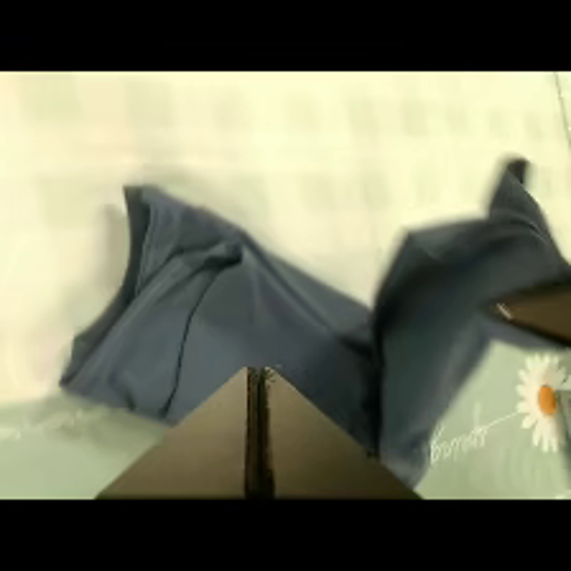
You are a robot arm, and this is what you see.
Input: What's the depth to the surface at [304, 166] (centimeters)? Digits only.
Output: 55.5
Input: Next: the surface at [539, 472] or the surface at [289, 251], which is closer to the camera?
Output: surface at [289, 251]
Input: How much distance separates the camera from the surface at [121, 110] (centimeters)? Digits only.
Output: 45.9
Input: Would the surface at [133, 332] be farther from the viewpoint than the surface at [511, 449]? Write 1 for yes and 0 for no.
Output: 0
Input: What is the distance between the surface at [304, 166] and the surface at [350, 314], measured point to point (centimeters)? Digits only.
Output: 14.0
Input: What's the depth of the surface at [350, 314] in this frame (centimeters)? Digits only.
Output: 55.0
